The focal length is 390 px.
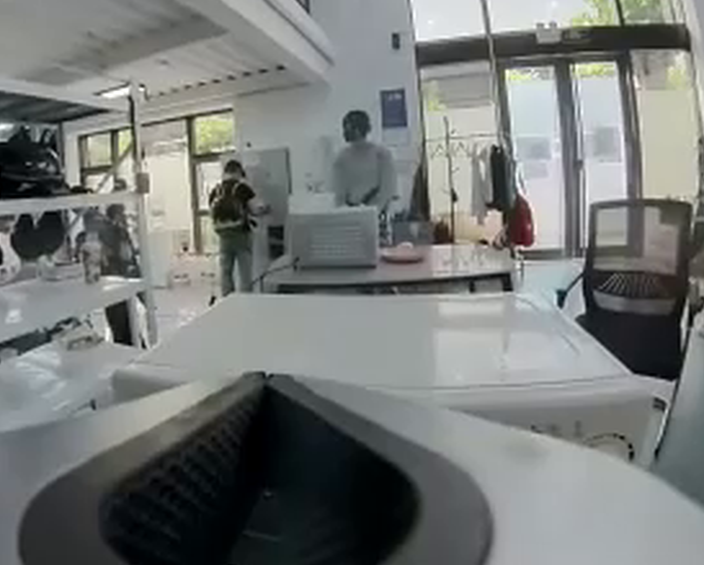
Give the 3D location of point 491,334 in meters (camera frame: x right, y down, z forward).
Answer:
(0.132, 0.051, 0.381)

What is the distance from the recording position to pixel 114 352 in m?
1.761

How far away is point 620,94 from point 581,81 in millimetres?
494

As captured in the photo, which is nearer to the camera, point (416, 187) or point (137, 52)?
point (137, 52)

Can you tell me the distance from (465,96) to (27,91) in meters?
4.403

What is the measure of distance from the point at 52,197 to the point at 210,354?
131.6cm

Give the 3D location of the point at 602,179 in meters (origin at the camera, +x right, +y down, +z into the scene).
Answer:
(2.956, -1.056, 4.232)

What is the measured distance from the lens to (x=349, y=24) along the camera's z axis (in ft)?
13.432

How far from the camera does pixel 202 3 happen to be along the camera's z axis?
1.956m

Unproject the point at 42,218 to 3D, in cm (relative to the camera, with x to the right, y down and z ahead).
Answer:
(-158.9, -26.8, 160.8)

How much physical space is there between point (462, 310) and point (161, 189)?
600.0 cm

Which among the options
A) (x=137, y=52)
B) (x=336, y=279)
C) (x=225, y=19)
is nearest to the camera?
(x=336, y=279)

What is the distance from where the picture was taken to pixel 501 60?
4057 mm

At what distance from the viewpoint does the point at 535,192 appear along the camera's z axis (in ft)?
14.526

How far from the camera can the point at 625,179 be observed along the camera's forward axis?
13.681 ft

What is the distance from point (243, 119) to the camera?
4.669 meters

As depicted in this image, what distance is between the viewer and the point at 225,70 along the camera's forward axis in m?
4.259

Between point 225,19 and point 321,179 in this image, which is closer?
point 225,19

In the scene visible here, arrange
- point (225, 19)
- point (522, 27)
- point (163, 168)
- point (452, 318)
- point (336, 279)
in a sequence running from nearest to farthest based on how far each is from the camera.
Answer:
point (452, 318)
point (336, 279)
point (225, 19)
point (522, 27)
point (163, 168)

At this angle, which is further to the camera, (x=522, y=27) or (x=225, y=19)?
(x=522, y=27)

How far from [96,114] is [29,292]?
0.925m

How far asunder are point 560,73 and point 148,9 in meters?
4.448

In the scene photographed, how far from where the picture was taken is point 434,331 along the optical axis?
0.395 m
